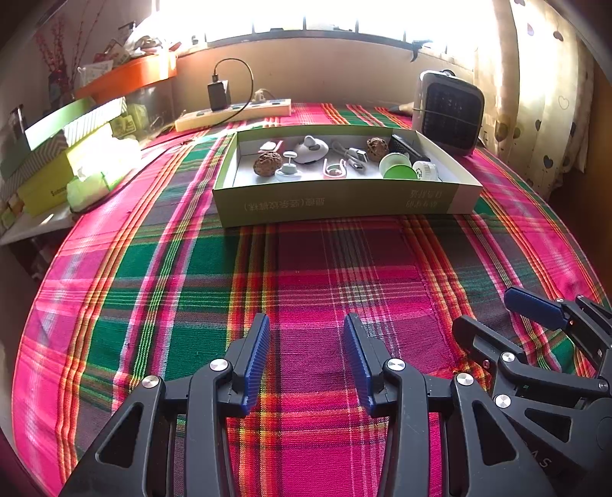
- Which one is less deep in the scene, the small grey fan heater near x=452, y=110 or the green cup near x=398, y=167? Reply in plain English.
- Going with the green cup.
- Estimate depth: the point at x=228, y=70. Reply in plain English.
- It's 45.8 cm away.
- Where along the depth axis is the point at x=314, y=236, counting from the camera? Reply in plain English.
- It's about 17.4 cm away.
